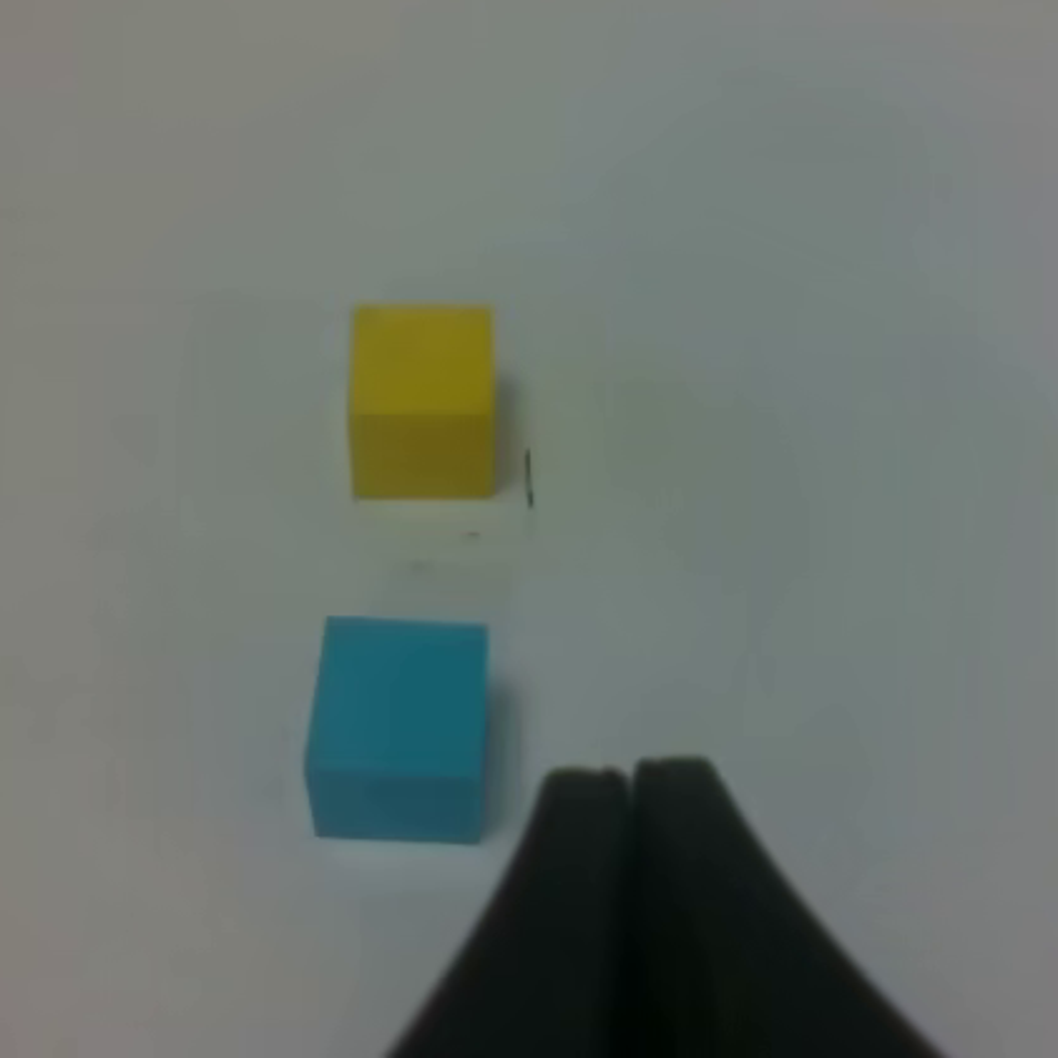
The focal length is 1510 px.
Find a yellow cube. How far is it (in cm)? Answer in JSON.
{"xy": [423, 355], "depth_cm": 42.0}
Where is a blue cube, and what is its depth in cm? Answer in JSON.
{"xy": [395, 755], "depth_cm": 34.7}
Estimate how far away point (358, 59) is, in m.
0.56
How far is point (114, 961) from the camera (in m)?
0.35
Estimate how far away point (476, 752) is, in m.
0.35
